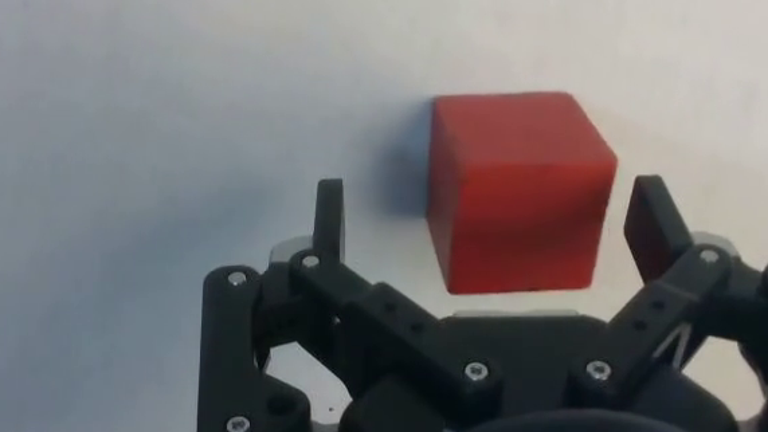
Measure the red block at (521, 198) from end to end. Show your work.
Physical size: about 6.7 cm
Endpoints: (518, 94), (525, 290)
Apparent size = sqrt((525 - 518)^2 + (290 - 94)^2) = 196 px
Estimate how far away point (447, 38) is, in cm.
26.7
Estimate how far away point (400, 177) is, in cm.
29.6
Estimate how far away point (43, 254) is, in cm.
30.2
